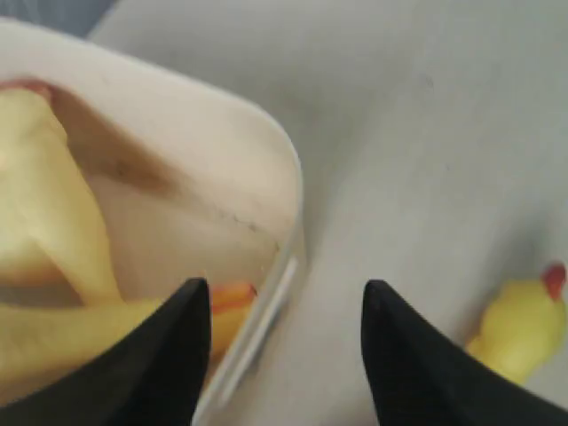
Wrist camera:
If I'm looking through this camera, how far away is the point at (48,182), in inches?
9.4

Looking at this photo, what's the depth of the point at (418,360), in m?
0.078

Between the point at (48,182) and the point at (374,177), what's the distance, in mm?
206

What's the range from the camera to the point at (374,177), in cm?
31.3

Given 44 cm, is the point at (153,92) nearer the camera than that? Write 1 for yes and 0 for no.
1

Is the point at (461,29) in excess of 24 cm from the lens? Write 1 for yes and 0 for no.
1

